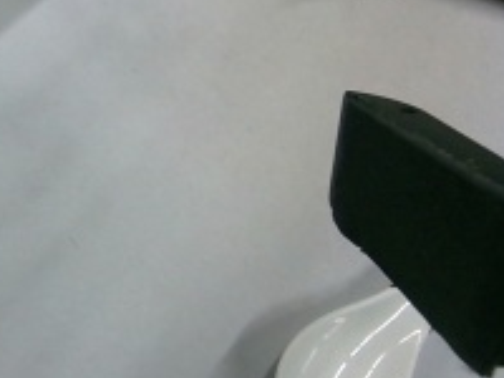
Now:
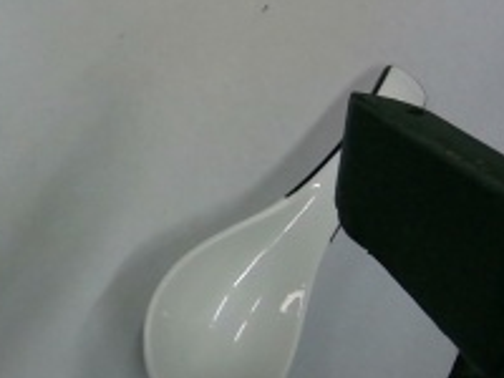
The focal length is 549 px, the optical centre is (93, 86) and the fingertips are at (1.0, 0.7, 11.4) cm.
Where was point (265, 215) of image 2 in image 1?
[374, 303]
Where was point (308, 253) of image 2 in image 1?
[407, 349]
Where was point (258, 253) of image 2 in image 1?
[368, 334]
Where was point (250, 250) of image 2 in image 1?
[361, 331]
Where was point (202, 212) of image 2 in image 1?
[314, 292]
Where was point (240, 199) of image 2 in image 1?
[347, 284]
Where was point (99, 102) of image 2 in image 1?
[229, 183]
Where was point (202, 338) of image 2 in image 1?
out of view
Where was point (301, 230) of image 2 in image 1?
[402, 323]
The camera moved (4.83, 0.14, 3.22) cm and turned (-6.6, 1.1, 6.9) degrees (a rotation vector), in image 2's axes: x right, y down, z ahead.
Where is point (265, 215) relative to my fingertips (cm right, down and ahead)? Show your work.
Match in image 1: (374, 303)
Lens distortion: small
Without the rotation = (374, 303) rotated by (6.6, -1.1, -6.9) degrees = (371, 199)
Parallax in x = 371 - 265 = 106 px
Pixels from centre = 371 - 93 = 278 px
Depth = (focal length * move right - pixels from centre * move ahead) / parallax = (549 * 4.83 - 278 * 3.22) / 106 = (2651.67 - 895.16) / 106 = 1756.51 / 106 = 16.6 cm
Right of the camera = (x - centre x) * depth / focal length = (265 - 93) * 16.6 / 549 = 5.2 cm
Down from the camera = (y - centre y) * depth / focal length = (215 - 86) * 16.6 / 549 = 3.9 cm
From the fingertips = (right, down, depth) - fingertips = (5.2, 3.9, 16.6) - (1.0, 0.7, 11.4) = (4.2, 3.2, 5.2) cm
Between the fingers? no
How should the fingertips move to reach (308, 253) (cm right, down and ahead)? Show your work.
Match in image 1: (407, 349)
Lens distortion: small
Without the rotation = (407, 349) rotated by (6.6, -1.1, -6.9) degrees = (404, 237)
Parallax in x = 404 - 308 = 96 px
Pixels from centre = 404 - 93 = 311 px
Depth = (focal length * move right - pixels from centre * move ahead) / parallax = (549 * 4.83 - 311 * 3.22) / 96 = (2651.67 - 1001.42) / 96 = 1650.25 / 96 = 17.2 cm
Right of the camera = (x - centre x) * depth / focal length = (308 - 93) * 17.2 / 549 = 6.7 cm
Down from the camera = (y - centre y) * depth / focal length = (253 - 86) * 17.2 / 549 = 5.2 cm
From the fingertips = (right, down, depth) - fingertips = (6.7, 5.2, 17.2) - (1.0, 0.7, 11.4) = (5.7, 4.5, 5.8) cm
Between the fingers? no
